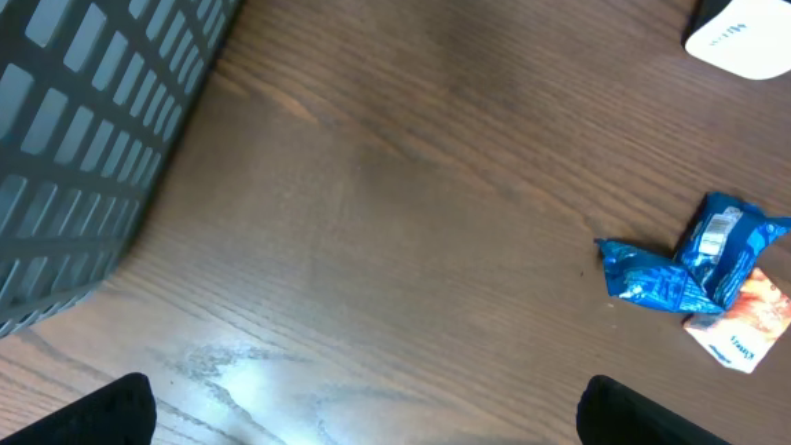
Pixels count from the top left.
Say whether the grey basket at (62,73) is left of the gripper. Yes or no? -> yes
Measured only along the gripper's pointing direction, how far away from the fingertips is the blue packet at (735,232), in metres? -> 0.254 metres
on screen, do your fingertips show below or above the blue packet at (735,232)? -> below
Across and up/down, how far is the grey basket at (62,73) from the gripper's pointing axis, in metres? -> 0.119 metres to the left, 0.055 metres up
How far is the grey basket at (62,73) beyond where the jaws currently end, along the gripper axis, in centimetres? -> 11.7 centimetres
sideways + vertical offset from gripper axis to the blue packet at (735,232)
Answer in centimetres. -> 30.1 centimetres to the right, 7.7 centimetres down
